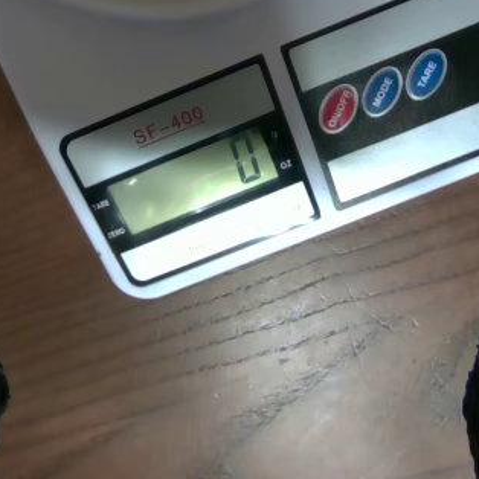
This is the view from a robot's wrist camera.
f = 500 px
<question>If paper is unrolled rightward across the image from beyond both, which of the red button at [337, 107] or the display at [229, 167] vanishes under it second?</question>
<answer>the red button</answer>
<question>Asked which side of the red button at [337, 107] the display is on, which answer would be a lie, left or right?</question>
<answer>right</answer>
